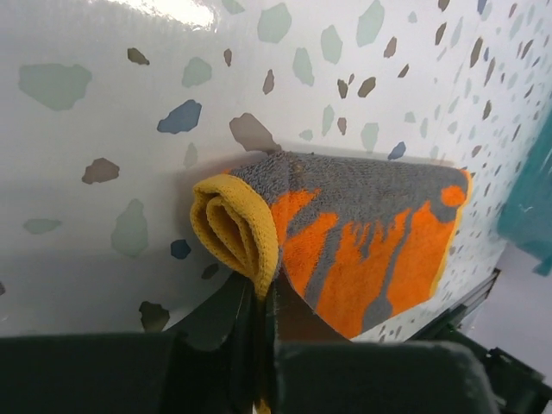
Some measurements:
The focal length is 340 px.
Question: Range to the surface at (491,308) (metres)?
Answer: Approximately 0.711 m.

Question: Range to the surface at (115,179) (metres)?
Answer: Approximately 0.101 m.

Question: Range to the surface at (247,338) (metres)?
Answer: Approximately 0.072 m.

